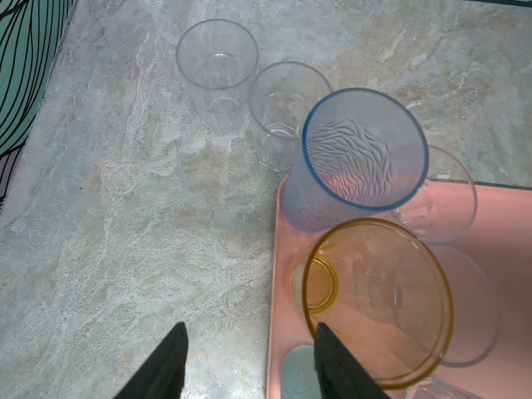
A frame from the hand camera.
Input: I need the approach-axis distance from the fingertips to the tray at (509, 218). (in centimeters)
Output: About 18.1 cm.
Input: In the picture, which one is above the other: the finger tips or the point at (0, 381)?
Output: The finger tips.
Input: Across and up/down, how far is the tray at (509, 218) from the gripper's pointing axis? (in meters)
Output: Right: 0.325 m, down: 0.055 m.
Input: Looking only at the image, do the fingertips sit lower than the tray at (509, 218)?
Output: Yes.
